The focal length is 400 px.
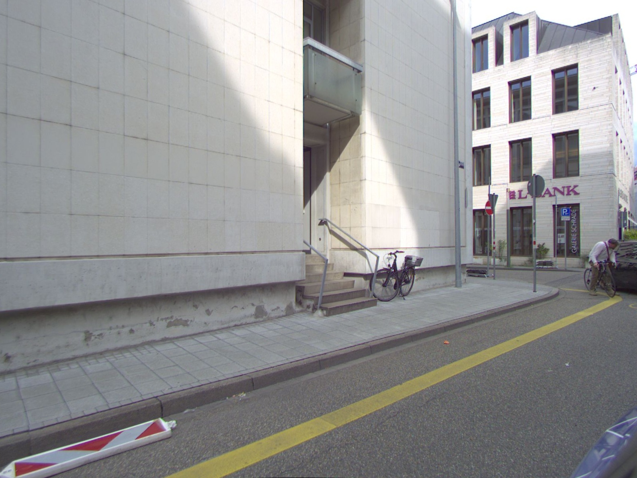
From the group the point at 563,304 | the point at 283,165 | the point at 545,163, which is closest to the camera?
the point at 283,165

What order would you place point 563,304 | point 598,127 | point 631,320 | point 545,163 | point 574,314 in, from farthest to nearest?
point 545,163 > point 598,127 > point 563,304 > point 574,314 > point 631,320

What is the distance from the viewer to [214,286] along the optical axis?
5924 mm

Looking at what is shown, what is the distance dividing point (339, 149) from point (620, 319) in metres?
6.40

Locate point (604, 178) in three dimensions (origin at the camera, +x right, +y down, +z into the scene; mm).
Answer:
(15587, -3195, 22221)

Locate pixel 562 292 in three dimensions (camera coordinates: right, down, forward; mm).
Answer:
(6971, 1468, 11658)

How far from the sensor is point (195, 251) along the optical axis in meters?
5.72

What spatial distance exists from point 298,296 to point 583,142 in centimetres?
2237

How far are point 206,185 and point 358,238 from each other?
4.15 metres

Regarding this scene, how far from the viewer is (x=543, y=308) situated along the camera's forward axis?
353 inches

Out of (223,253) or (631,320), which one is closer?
(223,253)

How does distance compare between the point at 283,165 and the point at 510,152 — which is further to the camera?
the point at 510,152

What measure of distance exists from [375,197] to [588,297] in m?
6.31

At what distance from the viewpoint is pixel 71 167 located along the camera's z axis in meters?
4.53

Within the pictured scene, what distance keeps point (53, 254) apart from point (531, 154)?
3180 cm

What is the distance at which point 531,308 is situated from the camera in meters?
9.04

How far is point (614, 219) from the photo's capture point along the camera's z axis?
72.1 ft

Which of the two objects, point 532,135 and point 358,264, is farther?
point 532,135

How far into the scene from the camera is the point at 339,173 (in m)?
9.35

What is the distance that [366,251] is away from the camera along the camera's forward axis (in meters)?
8.84

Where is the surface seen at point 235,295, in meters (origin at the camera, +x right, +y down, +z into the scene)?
(-1.35, 0.88, 6.39)

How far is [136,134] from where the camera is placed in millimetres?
5071

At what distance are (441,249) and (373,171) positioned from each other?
12.2ft
